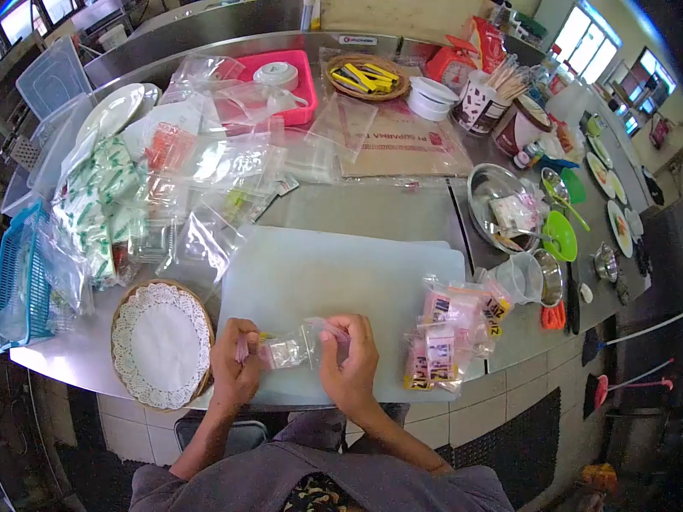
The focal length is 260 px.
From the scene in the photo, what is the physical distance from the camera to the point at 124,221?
33.1 cm

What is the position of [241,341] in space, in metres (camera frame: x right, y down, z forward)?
(-0.111, 0.096, 0.269)

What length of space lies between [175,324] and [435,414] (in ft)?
4.10

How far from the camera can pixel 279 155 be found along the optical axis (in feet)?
1.35

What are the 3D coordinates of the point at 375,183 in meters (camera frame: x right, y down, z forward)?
(0.058, -0.122, 0.436)

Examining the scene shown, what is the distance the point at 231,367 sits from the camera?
254 mm

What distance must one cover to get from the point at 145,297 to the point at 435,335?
43.2cm

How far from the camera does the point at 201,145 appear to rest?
1.263 feet

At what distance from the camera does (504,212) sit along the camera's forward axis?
432 millimetres

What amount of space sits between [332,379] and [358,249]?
0.558 ft

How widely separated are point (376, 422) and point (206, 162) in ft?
1.51

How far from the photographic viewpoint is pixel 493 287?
0.35 metres

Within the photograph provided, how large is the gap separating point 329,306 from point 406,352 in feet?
0.39

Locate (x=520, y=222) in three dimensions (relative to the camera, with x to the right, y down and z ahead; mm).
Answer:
(345, -67, 417)

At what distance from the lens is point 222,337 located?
0.872 feet

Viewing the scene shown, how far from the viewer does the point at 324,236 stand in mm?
356

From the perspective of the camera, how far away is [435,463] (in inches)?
10.55
